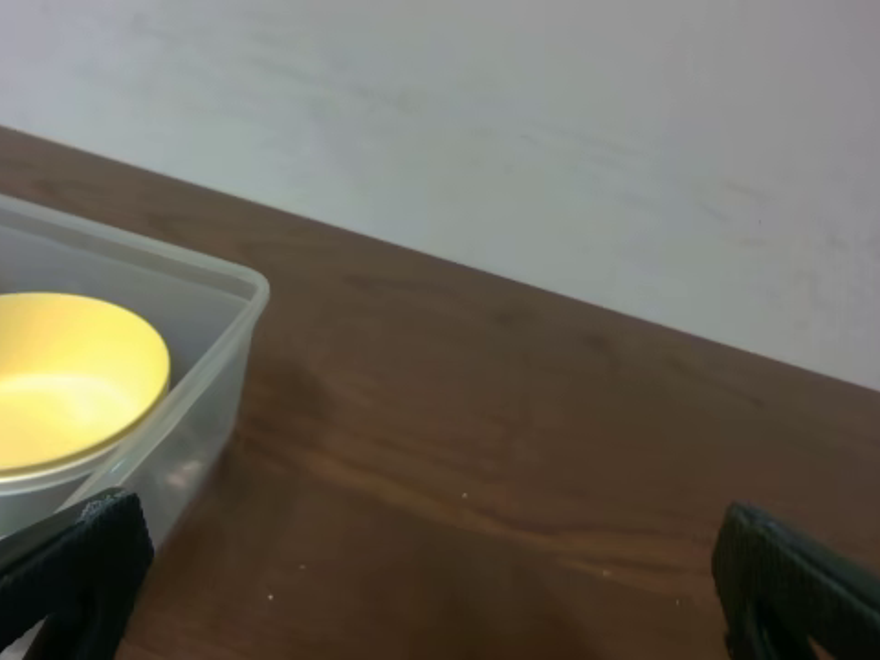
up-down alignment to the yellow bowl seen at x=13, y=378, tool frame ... down by 67 mm
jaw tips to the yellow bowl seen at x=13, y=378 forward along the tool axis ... 172 mm
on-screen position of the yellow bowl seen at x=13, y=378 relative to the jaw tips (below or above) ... above
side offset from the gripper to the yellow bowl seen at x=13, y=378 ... left by 195 mm
